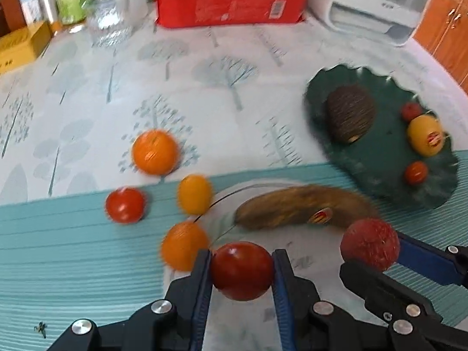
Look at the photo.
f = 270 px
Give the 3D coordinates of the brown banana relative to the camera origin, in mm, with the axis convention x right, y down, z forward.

61, 11, 220

